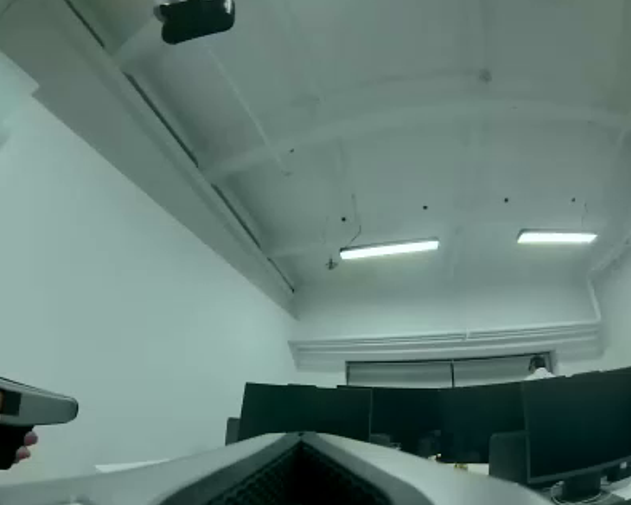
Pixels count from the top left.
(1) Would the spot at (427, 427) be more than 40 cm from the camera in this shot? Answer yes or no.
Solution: yes
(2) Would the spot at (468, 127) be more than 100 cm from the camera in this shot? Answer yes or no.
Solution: yes
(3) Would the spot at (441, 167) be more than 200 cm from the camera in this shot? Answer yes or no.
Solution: yes
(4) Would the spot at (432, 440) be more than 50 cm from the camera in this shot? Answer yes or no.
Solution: yes
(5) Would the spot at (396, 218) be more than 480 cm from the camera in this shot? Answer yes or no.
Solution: no
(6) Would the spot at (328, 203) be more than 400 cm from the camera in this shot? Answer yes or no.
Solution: no
